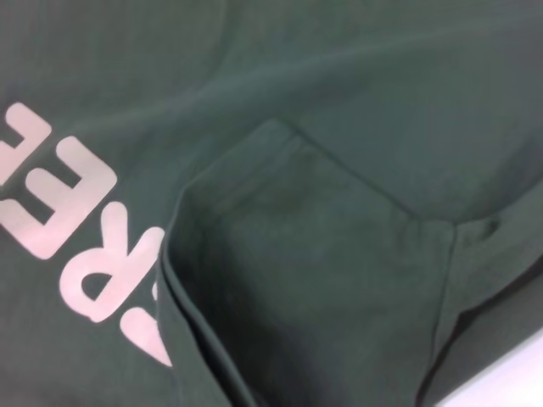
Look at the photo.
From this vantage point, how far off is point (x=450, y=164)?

22.2 cm.

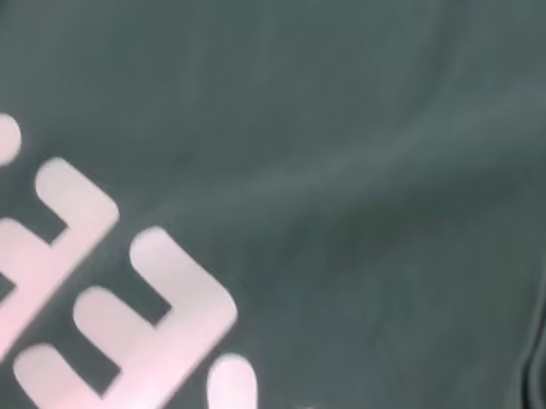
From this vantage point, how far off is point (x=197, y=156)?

26.9 cm.

